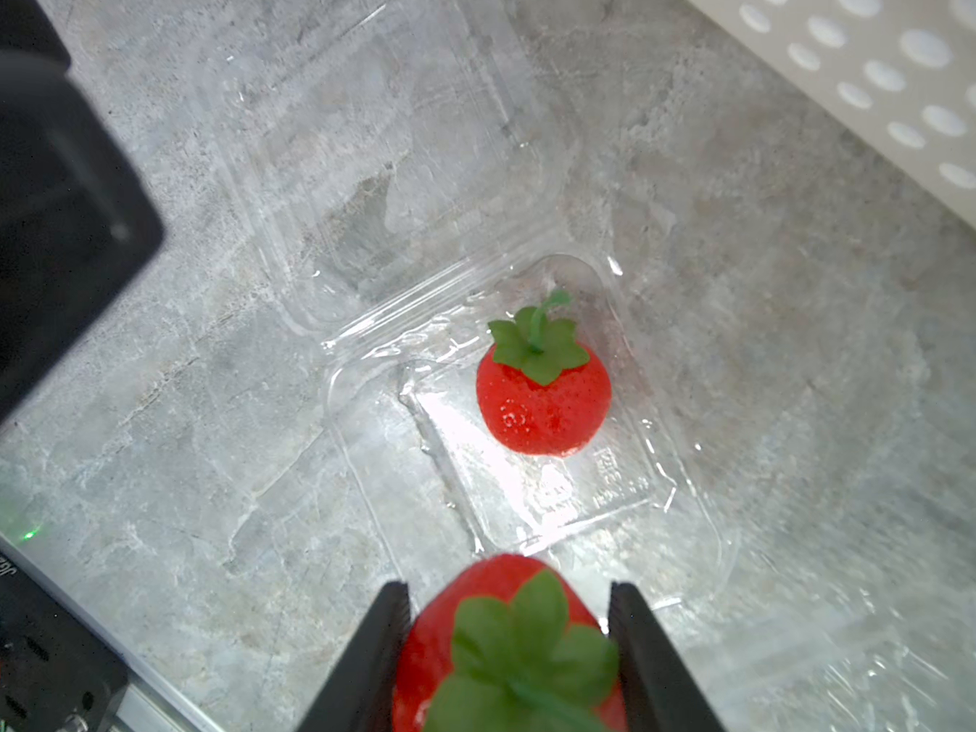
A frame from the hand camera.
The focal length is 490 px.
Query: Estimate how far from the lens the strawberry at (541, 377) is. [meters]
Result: About 0.138 meters
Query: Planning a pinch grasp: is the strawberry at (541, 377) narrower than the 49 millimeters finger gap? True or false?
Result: True
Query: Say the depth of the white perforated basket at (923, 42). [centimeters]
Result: About 8.8 centimeters
